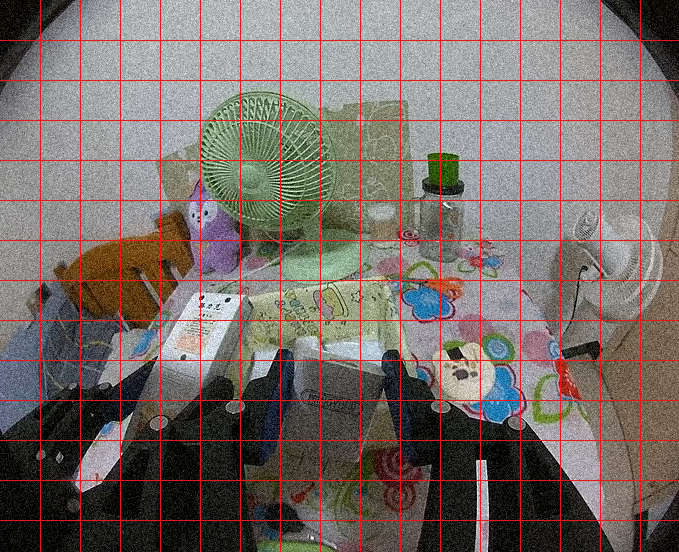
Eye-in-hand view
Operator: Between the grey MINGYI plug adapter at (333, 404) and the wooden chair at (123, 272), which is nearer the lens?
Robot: grey MINGYI plug adapter
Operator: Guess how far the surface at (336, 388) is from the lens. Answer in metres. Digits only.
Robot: 0.108
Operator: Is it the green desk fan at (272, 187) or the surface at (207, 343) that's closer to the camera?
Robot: surface at (207, 343)
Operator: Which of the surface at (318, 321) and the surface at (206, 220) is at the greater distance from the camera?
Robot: surface at (206, 220)
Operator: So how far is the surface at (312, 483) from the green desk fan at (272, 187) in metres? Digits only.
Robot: 0.343
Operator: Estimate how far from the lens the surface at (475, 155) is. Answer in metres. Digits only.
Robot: 0.446
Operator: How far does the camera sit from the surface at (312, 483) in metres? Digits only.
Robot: 0.206
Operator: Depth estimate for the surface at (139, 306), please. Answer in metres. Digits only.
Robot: 0.773
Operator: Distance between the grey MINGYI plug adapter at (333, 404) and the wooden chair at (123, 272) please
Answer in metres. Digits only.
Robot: 0.928
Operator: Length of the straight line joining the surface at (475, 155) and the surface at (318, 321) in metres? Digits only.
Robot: 0.475
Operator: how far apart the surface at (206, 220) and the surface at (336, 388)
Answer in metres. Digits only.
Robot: 0.508
